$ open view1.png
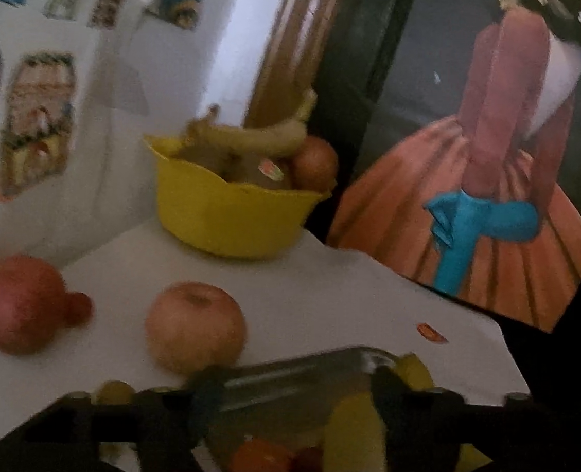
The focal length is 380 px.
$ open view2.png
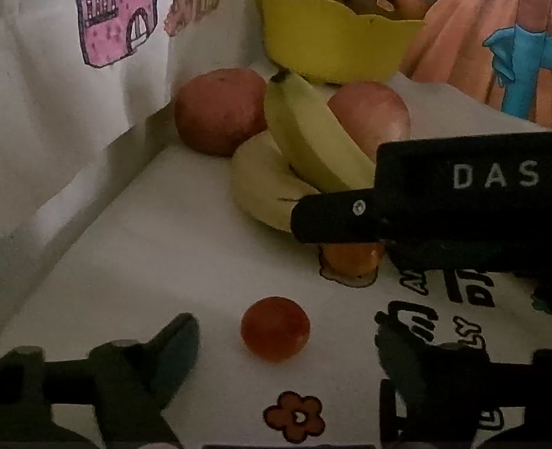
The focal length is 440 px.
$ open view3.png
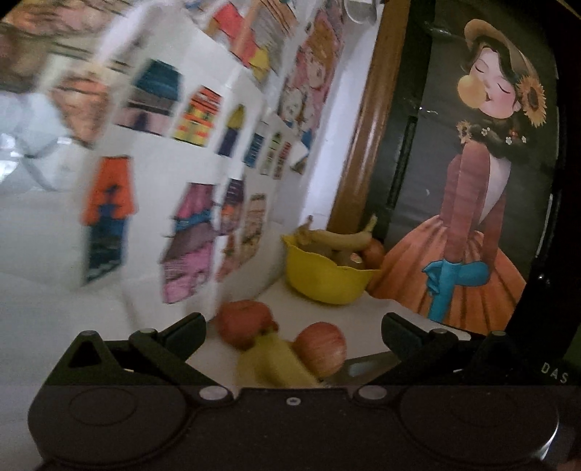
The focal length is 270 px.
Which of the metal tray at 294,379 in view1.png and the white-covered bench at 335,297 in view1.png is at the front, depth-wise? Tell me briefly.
The metal tray is the nearer one.

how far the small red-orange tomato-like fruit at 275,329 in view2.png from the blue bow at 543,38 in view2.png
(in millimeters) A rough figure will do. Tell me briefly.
About 895 mm, straight-line.

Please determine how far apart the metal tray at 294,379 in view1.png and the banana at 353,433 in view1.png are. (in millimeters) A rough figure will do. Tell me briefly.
It's about 88 mm.

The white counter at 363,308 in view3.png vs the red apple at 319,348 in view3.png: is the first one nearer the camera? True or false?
false

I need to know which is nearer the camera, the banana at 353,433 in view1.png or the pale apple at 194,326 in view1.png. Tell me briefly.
Looks like the banana.

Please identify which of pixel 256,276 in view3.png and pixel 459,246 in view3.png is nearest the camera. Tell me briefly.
Pixel 256,276 in view3.png is in front.

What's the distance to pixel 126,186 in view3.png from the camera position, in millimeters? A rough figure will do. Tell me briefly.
Its depth is about 148 mm.

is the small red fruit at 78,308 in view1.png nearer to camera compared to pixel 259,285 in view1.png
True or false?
true

